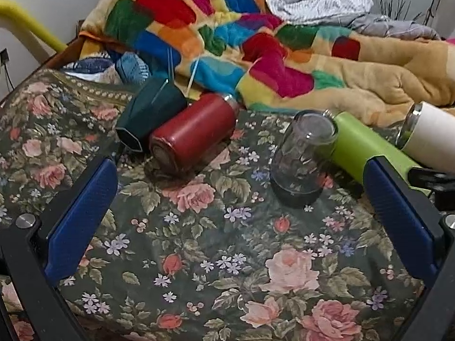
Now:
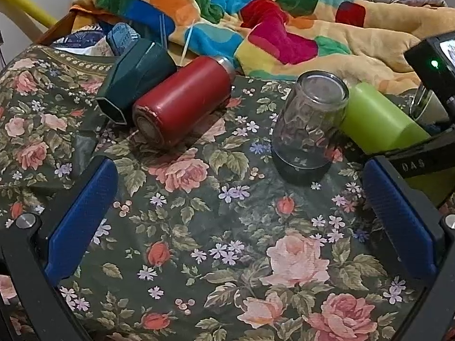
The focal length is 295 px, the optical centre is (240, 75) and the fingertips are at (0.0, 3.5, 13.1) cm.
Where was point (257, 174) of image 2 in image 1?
[257, 197]
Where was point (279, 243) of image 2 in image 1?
[276, 256]
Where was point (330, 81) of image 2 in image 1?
[322, 118]
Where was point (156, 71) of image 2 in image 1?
[170, 106]
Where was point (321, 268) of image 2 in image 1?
[312, 277]
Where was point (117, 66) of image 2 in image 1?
[135, 100]
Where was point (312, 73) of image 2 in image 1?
[306, 112]
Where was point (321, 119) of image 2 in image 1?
[314, 151]
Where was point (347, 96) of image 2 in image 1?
[337, 132]
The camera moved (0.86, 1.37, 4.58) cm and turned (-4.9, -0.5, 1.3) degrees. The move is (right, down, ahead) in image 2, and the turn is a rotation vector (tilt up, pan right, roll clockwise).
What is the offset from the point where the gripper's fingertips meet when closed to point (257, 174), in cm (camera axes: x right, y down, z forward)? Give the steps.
Match in image 1: (257, 197)
Lens distortion: small
Without the rotation = (257, 197) rotated by (4.9, 0.5, -1.3) degrees = (261, 168)
Parallax in y = 168 − 174 = -6 px, too small to triangulate
Depth ≈ 28.3 cm
Right of the camera ≈ 1.6 cm
Down from the camera ≈ 9.9 cm
Offset = (right, down, depth) − fingertips = (1.6, 9.9, 28.3) − (0.0, 3.5, 13.1) = (1.6, 6.4, 15.2) cm
Is that point where the fingertips would close? no
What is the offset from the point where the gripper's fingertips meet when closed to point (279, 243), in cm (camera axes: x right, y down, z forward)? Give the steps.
Match in image 1: (276, 256)
Lens distortion: too large to triangulate
Depth ≈ 22.6 cm
Right of the camera ≈ 3.4 cm
Down from the camera ≈ 14.7 cm
Offset = (right, down, depth) − fingertips = (3.4, 14.7, 22.6) − (0.0, 3.5, 13.1) = (3.4, 11.2, 9.5) cm
Is that point where the fingertips would close? no
